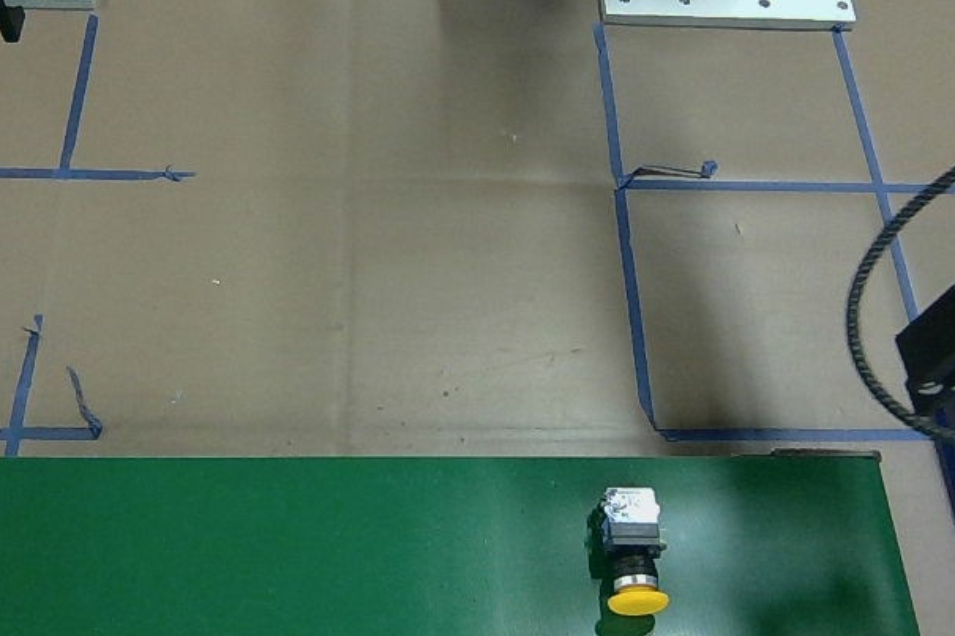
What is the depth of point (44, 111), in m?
0.994
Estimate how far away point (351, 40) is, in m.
1.051
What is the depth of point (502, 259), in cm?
94.1
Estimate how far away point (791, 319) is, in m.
0.928
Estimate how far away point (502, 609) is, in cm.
72.6
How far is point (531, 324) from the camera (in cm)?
90.9
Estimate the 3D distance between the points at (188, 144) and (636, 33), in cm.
44.5
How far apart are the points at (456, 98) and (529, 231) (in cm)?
16.4
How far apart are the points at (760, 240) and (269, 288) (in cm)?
42.7
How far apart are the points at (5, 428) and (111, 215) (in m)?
0.203
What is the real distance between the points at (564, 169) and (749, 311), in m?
0.204
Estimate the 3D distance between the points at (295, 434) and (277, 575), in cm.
13.9
